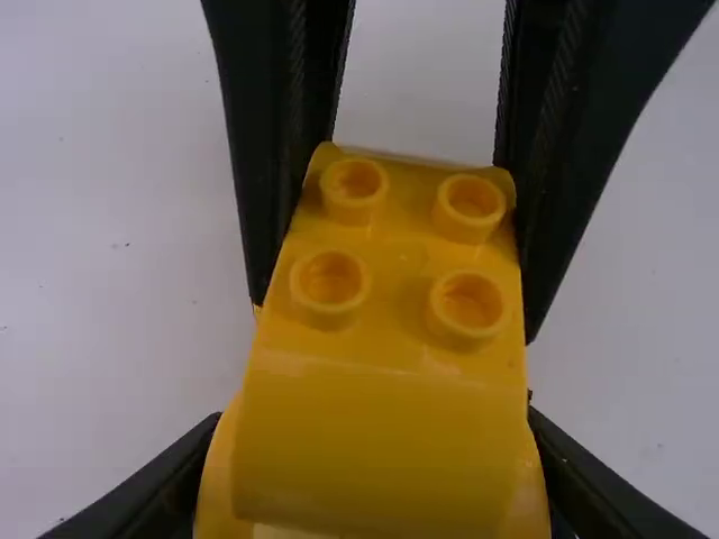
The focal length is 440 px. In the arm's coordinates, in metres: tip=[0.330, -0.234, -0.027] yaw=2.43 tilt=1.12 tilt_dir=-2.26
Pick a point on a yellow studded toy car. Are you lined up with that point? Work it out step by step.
Yellow studded toy car: pixel (382, 427)
Where the gripper would land if lowered straight down: (371, 432)
Gap right in the picture ≈ 0.003 m
Gap up in the picture ≈ -0.014 m
Picture right, in the arm's axes = (cos(yaw), sin(yaw)) = (cos(2.43), sin(2.43)) = (-0.757, 0.653)
Picture up, in the arm's axes = (-sin(yaw), cos(yaw)) = (-0.653, -0.757)
Move = gap right × picture right + gap up × picture up = 0.003 × (-0.757, 0.653) + (-0.014) × (-0.653, -0.757) = (0.007, 0.013) m
Goal = tip + move = (0.330, -0.234) + (0.007, 0.013) = (0.337, -0.221) m
Length of the move = √(0.007² + 0.013²) = 0.015 m
Lined up (within 0.02 m)? 0.015 < 0.02, so yes
